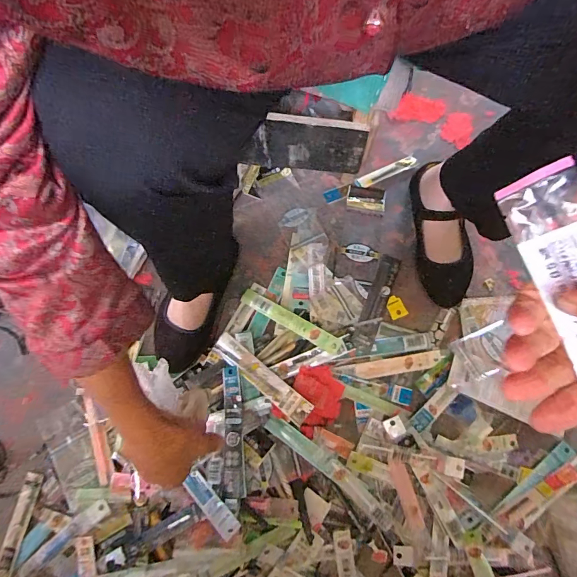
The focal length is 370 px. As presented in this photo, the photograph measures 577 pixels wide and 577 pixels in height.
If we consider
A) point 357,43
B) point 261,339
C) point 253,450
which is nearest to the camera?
point 357,43

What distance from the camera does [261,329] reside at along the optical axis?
1.959ft

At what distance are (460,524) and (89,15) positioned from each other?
67.4 cm

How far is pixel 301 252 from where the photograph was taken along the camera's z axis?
620 millimetres

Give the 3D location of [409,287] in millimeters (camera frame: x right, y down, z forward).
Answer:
(198, -2, 607)

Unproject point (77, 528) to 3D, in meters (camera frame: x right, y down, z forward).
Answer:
(-0.293, 0.334, 0.517)

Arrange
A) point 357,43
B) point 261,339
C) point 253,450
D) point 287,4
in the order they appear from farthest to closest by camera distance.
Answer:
point 261,339, point 253,450, point 357,43, point 287,4

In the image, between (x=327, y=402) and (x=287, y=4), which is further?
(x=327, y=402)

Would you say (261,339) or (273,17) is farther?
(261,339)

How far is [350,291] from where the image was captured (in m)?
0.603

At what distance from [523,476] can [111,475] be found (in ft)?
1.990

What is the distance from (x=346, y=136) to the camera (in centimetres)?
52.3

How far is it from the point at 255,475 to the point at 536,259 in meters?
0.461

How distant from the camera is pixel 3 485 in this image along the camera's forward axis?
549 millimetres

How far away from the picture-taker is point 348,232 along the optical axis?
63.1cm

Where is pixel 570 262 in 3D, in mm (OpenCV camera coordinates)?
(137, -12, 180)

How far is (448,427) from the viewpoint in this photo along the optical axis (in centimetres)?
56.3

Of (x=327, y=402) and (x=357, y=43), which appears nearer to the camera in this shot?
(x=357, y=43)

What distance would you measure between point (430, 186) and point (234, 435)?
45.2 centimetres

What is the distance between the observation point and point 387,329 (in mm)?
593

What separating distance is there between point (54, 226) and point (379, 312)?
465mm

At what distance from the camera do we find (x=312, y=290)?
1.961ft

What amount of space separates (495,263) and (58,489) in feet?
2.485
